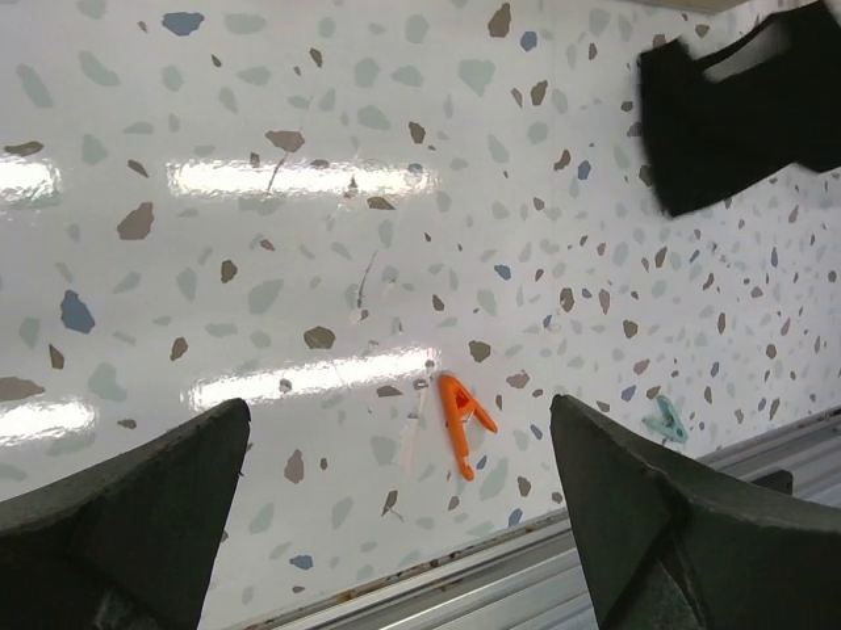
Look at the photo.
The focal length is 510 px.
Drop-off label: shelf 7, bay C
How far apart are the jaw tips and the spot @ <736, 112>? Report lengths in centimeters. 38.6 centimetres
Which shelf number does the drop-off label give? The label gives shelf 7.
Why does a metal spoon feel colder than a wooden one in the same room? Metal conducts heat away from your hand faster than wood does, so it feels colder.
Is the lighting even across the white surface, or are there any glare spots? It's uneven, with several bright streaks of glare reflecting off the shiny surface.
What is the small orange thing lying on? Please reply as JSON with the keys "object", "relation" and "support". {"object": "small orange thing", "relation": "on", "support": "speckled white surface"}
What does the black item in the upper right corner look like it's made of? Dark fabric
